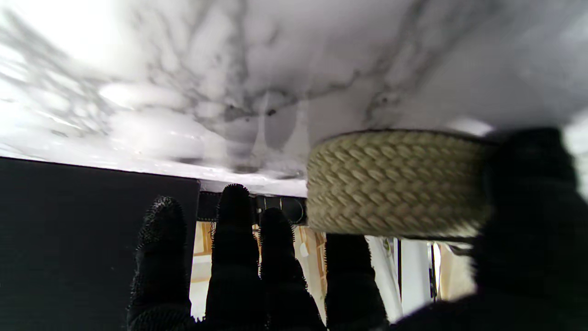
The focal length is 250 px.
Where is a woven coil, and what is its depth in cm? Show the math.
Pixel: (395, 179)
Edge pixels: (397, 236), (400, 130)
Size in pixels = sqrt((400 - 397)**2 + (236 - 130)**2) = 106 px
Physical size ~ 3.1 cm
Distance = focal length * physical size / size in pixels = 250 * 3.1 / 106 = 7.3 cm
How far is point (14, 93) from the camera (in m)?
0.06
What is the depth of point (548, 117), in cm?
6.7
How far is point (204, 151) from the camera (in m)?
0.11
